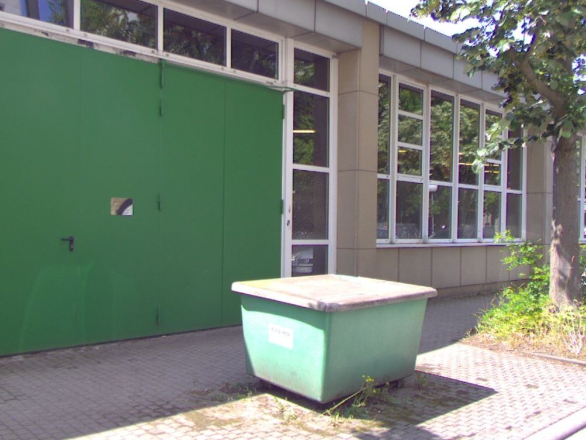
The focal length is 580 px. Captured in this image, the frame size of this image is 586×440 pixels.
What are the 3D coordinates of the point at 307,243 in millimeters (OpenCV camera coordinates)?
(206, 353, 9436)

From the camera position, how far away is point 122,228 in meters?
6.87

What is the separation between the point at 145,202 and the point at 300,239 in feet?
15.2

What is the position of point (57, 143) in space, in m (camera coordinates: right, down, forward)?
(-2.65, -0.83, 6.23)

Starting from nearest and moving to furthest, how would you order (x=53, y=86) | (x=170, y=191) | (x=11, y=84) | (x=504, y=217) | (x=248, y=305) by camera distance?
1. (x=248, y=305)
2. (x=11, y=84)
3. (x=53, y=86)
4. (x=170, y=191)
5. (x=504, y=217)

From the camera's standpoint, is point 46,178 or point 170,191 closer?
point 46,178

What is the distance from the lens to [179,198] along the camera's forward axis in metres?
7.50

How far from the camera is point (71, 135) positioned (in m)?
6.33

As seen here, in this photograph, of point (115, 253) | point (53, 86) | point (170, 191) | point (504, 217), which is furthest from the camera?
point (504, 217)

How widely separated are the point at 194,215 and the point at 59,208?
6.38 feet

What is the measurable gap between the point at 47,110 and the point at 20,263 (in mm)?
1650

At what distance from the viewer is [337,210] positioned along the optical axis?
9885 millimetres

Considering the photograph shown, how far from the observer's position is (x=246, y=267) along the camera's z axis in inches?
329

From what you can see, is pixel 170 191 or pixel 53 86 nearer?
pixel 53 86

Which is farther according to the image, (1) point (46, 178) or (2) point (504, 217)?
(2) point (504, 217)

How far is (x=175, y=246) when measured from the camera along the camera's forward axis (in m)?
7.47

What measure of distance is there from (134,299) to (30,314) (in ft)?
4.35

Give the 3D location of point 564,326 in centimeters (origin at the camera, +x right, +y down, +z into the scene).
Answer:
(337, 129, 789)

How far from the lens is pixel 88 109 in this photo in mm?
6512

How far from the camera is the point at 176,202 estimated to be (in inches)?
293

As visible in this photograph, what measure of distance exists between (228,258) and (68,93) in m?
3.09

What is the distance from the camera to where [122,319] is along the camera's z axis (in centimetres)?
684

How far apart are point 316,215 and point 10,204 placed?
16.9 feet
